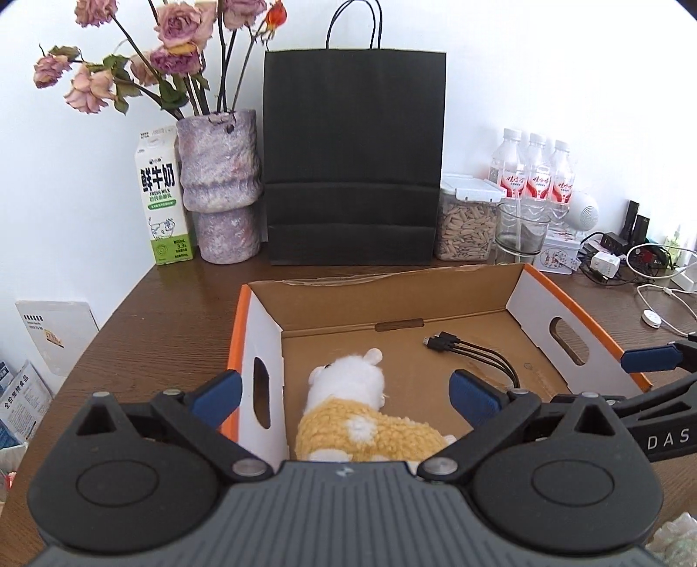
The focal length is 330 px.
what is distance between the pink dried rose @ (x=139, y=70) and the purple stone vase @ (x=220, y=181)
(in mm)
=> 242
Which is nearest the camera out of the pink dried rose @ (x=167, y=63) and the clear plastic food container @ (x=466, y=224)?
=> pink dried rose
